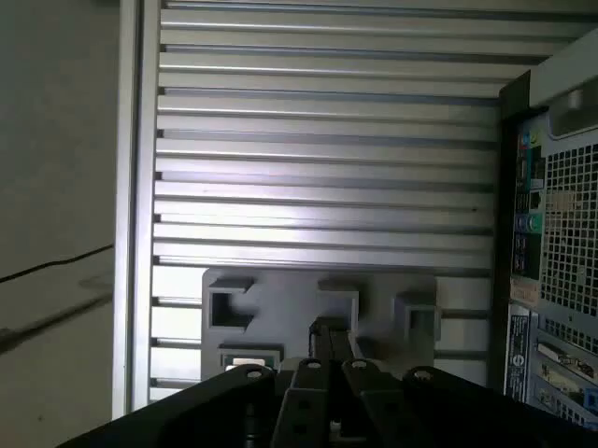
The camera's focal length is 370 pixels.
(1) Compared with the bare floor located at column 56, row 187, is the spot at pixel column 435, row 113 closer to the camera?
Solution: Yep.
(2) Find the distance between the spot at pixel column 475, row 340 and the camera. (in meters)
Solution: 0.347 meters, roughly.
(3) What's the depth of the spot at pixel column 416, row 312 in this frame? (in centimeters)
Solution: Somewhere near 32.9 centimeters.
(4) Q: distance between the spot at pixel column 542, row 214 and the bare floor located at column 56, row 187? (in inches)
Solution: The distance is about 52.0 inches.
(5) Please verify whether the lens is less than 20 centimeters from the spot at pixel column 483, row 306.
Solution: Nope.
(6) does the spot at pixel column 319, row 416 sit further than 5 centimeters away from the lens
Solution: Yep.
